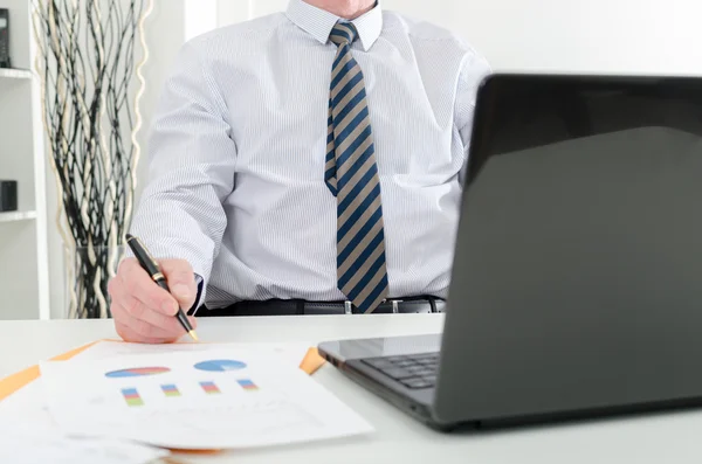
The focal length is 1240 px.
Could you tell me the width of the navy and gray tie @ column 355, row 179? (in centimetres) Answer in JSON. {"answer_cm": 8}
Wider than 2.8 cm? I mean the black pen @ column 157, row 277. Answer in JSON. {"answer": false}
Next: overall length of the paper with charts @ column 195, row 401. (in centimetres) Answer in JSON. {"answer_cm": 30}
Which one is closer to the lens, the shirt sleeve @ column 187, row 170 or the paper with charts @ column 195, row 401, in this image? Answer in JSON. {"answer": "paper with charts"}
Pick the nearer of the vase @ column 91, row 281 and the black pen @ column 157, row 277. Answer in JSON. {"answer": "black pen"}
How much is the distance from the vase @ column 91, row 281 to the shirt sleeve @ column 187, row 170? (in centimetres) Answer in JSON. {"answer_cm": 103}
